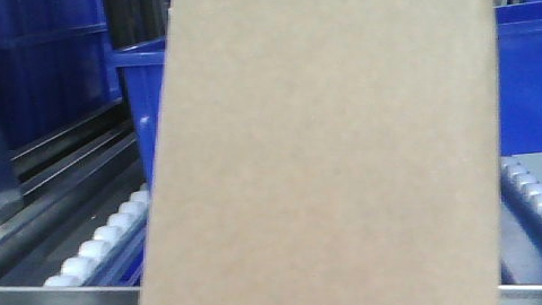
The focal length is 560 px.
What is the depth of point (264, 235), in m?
0.08
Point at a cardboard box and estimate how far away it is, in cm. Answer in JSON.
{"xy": [317, 233], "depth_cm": 8.1}
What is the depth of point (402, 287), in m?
0.08
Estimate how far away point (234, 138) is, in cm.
8.3
